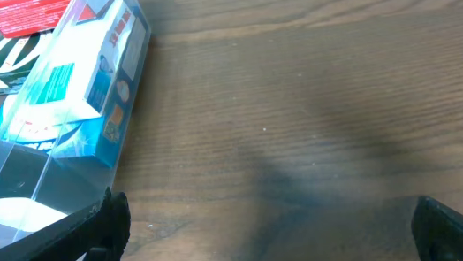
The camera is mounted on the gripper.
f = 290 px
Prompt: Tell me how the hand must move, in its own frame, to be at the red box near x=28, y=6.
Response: Left 19.5 cm / up 5.4 cm / forward 16.9 cm.

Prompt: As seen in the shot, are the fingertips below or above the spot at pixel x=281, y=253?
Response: Above.

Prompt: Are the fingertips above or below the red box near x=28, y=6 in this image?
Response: Below.

